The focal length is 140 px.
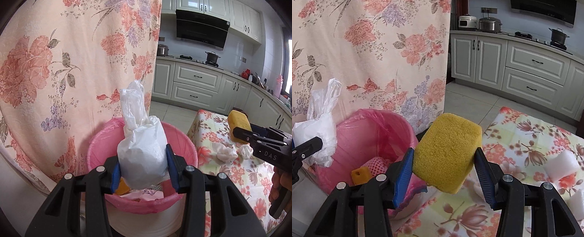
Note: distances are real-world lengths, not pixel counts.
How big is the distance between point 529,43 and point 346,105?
156.9cm

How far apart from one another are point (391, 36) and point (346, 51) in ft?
0.48

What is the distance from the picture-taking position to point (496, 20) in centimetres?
130.8

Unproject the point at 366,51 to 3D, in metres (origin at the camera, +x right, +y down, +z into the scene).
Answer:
(-0.190, -0.173, 0.303)

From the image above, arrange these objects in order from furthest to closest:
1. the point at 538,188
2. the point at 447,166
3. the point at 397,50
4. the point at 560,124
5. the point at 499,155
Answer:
the point at 560,124, the point at 397,50, the point at 499,155, the point at 447,166, the point at 538,188

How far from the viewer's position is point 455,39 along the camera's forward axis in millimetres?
1612

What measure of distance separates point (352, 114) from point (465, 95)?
153.2cm

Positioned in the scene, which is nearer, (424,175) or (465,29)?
(424,175)

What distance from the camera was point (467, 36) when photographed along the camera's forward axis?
1487mm

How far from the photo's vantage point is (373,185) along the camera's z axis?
0.07 meters

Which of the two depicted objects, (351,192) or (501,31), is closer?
(351,192)

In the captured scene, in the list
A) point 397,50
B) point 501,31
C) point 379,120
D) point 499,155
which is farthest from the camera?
point 501,31

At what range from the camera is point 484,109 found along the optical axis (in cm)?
149.4

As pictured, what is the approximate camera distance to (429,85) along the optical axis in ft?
1.86

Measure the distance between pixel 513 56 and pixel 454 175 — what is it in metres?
1.60

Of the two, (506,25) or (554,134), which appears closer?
(554,134)

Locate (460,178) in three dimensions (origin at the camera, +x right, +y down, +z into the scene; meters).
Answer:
(0.017, 0.047, 0.102)

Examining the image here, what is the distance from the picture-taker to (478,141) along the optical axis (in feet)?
0.37

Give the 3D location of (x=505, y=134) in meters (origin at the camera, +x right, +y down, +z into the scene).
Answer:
(0.179, 0.044, 0.344)

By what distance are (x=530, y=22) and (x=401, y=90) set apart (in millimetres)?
1946

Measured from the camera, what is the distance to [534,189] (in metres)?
0.06

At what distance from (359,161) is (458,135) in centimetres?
38.0

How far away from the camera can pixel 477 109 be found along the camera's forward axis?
1495 mm
